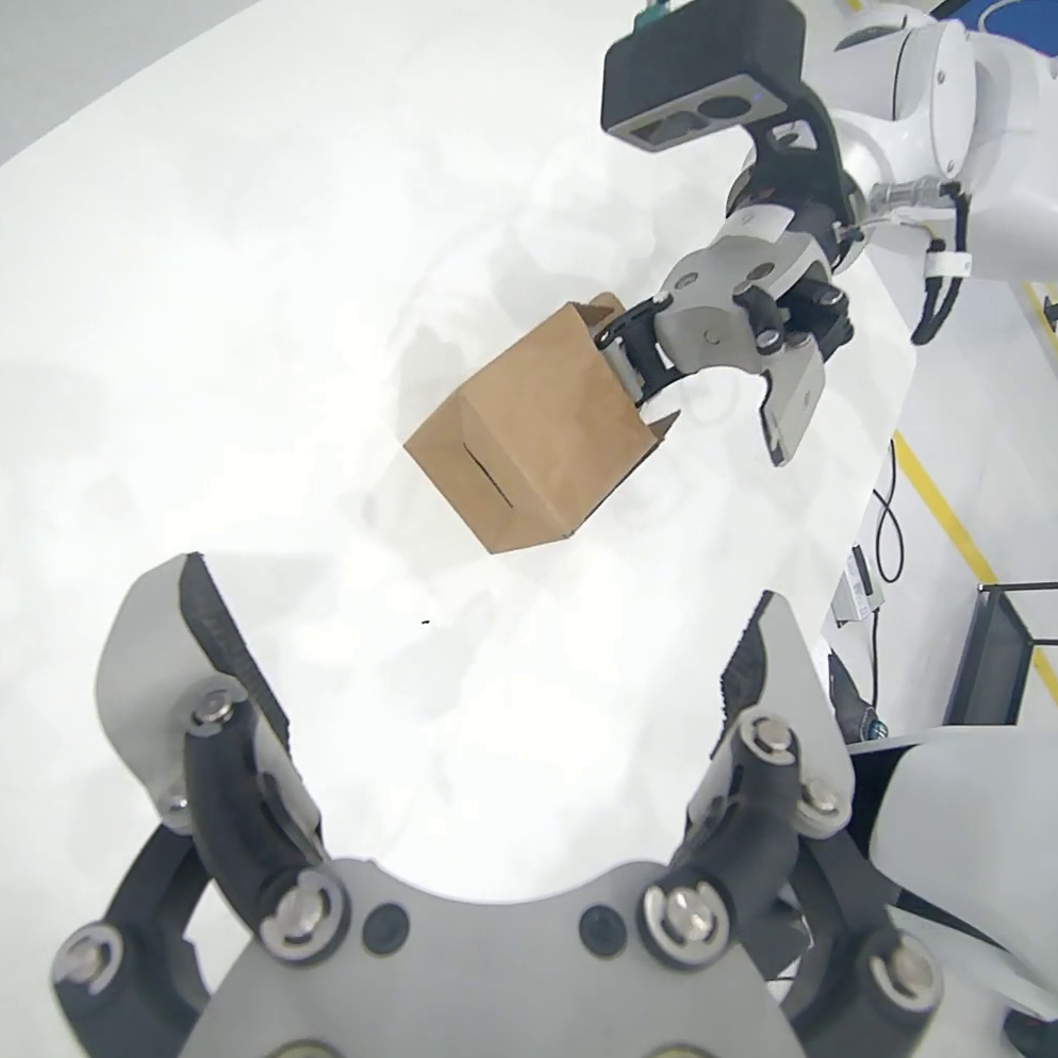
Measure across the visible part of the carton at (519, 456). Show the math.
Real size: about 11.1 cm
Edge pixels: (453, 510), (617, 378)
Size in pixels = sqrt((617 - 453)^2 + (510 - 378)^2) = 211 px
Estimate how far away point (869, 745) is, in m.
0.680
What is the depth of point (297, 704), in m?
0.247
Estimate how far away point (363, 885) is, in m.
0.061
